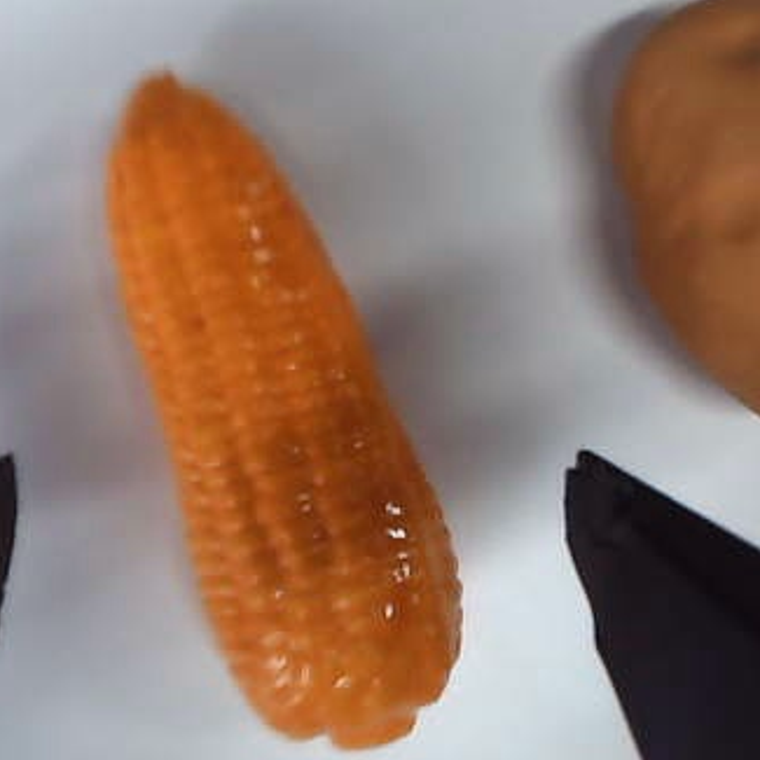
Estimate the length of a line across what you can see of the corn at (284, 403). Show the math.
Physical span ≈ 4.0 cm
Edge pixels: (170, 442), (374, 374)
Span in pixels = √((374 − 170)² + (442 − 374)²) = 215 px
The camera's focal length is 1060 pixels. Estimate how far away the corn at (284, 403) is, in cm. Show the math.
Depth = focal length × physical span ÷ span in pixels = 1060 × 4.0 ÷ 215 = 19.7 cm
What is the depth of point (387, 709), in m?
0.187
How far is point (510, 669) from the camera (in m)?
0.234
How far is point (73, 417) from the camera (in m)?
0.236
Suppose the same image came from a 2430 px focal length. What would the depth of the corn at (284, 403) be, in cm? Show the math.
Depth = focal length × physical span ÷ span in pixels = 2430 × 4.0 ÷ 215 = 45.2 cm
